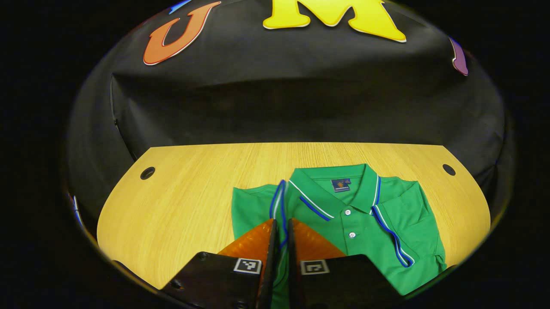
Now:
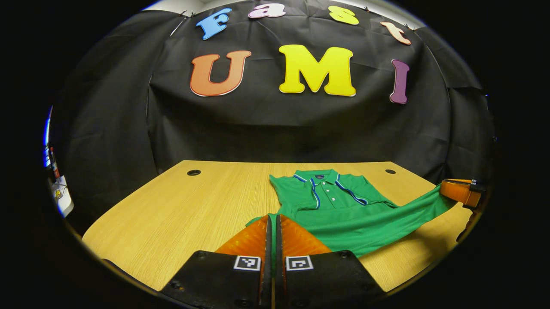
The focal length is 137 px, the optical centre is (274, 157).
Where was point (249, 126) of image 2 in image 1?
[217, 87]
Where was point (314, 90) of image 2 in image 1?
[330, 23]
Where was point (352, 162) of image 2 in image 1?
[392, 147]
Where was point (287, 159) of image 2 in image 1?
[288, 135]
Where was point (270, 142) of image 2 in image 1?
[256, 109]
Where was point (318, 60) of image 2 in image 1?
out of view
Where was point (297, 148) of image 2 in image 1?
[306, 117]
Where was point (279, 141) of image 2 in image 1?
[272, 106]
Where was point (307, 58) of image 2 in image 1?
out of view
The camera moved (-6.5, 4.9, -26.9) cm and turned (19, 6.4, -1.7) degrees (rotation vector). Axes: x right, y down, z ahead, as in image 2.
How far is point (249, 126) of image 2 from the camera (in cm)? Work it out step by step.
In image 1: (217, 87)
Lens distortion: too large to triangulate
Depth by eye ≈ 59.6 cm
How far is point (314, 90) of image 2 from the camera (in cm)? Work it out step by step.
In image 1: (330, 23)
Lens distortion: too large to triangulate
Depth by eye ≈ 53.5 cm
